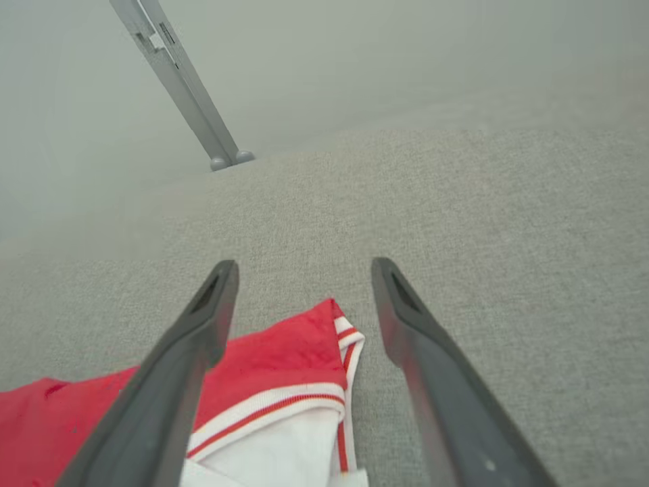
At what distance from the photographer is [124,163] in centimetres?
74.1

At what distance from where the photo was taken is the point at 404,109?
0.647 meters

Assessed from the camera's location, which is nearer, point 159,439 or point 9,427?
point 159,439

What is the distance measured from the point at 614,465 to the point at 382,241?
15.6 centimetres

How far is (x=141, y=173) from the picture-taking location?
0.761 m

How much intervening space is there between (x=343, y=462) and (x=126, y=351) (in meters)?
0.181

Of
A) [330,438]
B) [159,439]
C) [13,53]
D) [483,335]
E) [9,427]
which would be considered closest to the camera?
[159,439]

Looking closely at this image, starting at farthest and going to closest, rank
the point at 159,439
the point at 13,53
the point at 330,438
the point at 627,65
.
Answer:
the point at 13,53 → the point at 627,65 → the point at 330,438 → the point at 159,439

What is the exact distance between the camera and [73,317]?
288mm

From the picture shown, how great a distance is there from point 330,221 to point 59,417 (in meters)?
0.234

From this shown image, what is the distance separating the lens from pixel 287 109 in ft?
2.139

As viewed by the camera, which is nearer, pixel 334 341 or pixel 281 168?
pixel 334 341

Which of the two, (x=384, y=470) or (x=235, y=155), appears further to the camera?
(x=235, y=155)

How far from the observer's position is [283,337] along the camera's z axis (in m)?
0.192

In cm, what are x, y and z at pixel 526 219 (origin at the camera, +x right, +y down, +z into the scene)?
(12.6, -1.5, 22.1)

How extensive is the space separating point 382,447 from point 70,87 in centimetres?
81.2

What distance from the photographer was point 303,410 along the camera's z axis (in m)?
0.160

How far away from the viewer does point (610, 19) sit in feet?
1.755

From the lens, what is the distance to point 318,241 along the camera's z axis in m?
0.259

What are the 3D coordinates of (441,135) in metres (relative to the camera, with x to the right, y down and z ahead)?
(0.106, -0.099, 0.315)

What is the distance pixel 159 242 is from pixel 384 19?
0.494 metres

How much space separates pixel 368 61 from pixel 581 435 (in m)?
0.593

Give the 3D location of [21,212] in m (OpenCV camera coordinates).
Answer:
(-0.860, -0.088, 0.855)
